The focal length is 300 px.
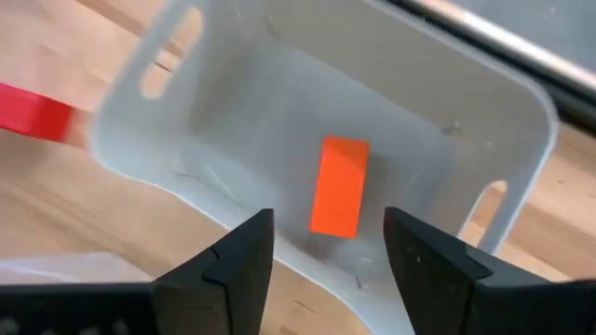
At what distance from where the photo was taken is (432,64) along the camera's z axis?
164 mm

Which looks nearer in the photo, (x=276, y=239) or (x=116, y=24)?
(x=276, y=239)

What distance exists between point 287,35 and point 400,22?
0.097 m

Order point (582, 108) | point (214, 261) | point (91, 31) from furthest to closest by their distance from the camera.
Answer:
point (91, 31) > point (582, 108) > point (214, 261)

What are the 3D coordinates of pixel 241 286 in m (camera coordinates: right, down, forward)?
(-0.014, 0.027, 0.069)

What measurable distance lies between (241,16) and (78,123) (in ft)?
0.498

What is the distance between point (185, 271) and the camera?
63 millimetres

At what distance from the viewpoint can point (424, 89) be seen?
0.190m

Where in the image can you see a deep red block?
(32,120)

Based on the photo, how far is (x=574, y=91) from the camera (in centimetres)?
20.8

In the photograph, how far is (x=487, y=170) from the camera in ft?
0.575

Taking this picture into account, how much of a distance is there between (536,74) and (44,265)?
1.246 feet

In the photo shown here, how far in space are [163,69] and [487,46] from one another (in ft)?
0.795

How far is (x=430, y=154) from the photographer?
0.218 metres

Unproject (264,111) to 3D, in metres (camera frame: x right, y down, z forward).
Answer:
(-0.030, -0.043, 0.226)

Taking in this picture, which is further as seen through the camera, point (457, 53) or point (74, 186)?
point (74, 186)

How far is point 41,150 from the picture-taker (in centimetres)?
23.0

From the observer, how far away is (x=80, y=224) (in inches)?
8.73
